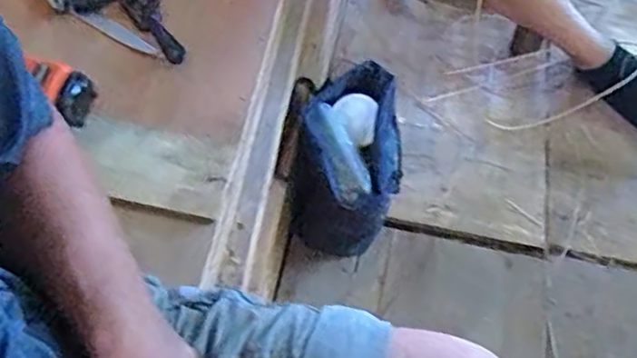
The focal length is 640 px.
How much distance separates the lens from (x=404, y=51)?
1.203 metres

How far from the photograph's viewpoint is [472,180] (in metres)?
1.052

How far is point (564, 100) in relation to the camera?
45.63 inches

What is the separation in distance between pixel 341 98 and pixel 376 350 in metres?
0.482

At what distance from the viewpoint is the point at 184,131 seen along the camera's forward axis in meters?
0.725

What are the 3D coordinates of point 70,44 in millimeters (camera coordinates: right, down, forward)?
(-306, -165, 786)

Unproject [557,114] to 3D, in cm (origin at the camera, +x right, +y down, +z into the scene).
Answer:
(42.7, -11.6, 113.7)

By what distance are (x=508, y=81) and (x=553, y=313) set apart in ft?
1.442

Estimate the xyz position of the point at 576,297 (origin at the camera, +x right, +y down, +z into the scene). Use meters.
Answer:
(0.389, 0.178, 0.960)

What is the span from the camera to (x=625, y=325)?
935 millimetres

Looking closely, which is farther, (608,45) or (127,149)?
(608,45)

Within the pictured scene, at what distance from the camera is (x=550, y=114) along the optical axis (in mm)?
1143

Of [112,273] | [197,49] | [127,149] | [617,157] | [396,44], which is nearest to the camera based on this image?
[112,273]

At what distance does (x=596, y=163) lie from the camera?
1.087 metres

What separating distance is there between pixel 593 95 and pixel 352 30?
461 millimetres

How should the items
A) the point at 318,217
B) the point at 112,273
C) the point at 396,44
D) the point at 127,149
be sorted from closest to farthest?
the point at 112,273 → the point at 127,149 → the point at 318,217 → the point at 396,44

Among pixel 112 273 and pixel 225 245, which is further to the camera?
pixel 225 245

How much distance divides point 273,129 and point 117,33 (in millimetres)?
228

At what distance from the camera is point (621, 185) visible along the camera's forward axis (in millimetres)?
1070

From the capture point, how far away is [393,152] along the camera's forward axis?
2.963 feet

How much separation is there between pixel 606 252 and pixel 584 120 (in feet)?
0.835

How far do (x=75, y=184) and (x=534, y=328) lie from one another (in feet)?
2.436
